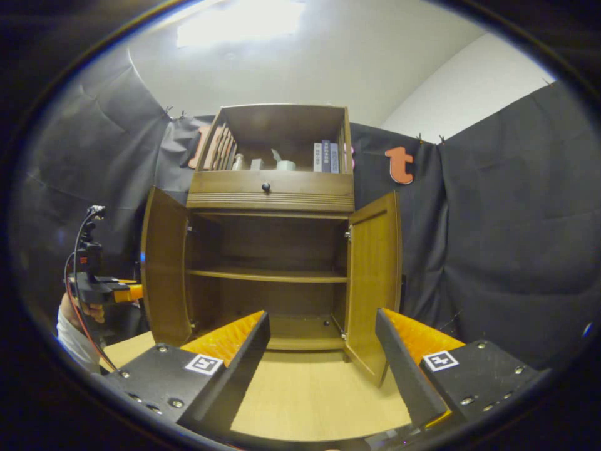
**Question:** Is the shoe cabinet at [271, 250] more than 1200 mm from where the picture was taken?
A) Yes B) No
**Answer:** B

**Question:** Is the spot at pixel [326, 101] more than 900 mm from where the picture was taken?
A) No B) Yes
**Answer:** B

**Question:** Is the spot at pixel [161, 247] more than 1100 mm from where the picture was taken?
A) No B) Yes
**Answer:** A

